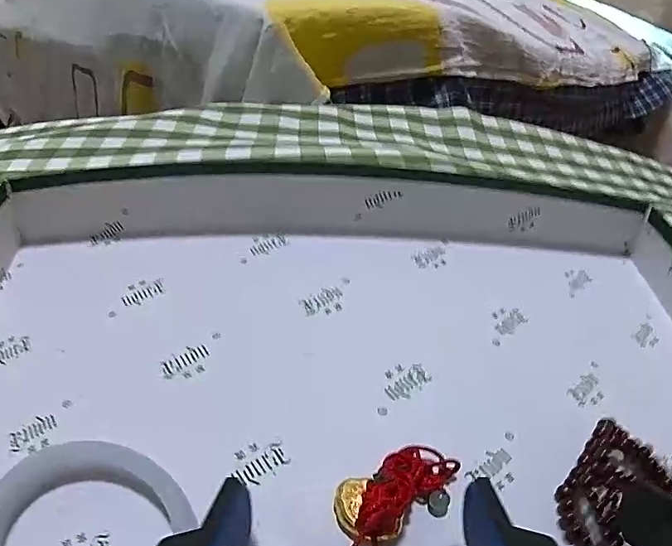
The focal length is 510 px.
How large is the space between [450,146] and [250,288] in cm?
25.1

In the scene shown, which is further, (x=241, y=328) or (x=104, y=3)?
(x=104, y=3)

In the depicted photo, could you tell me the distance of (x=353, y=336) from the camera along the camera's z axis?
18.7 centimetres

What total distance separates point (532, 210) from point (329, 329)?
0.406 ft

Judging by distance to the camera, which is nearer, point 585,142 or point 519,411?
point 519,411

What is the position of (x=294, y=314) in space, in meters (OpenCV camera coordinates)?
(-0.016, 0.016, 0.193)

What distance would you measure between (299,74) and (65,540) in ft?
1.24

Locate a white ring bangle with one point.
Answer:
(77, 543)

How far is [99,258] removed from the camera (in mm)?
210

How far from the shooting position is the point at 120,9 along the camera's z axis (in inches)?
20.83

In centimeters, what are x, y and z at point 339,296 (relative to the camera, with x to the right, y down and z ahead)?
(0.1, 0.9, 20.3)

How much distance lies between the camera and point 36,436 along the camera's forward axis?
0.14 metres

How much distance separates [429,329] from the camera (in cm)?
19.4

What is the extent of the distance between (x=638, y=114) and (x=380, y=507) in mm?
1410

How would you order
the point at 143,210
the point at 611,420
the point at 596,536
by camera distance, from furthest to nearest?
the point at 143,210 → the point at 611,420 → the point at 596,536

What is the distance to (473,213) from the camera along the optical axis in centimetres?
23.8

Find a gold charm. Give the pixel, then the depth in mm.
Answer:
(392, 497), 123 mm

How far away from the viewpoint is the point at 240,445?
0.15 meters

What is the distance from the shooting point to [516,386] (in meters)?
0.17
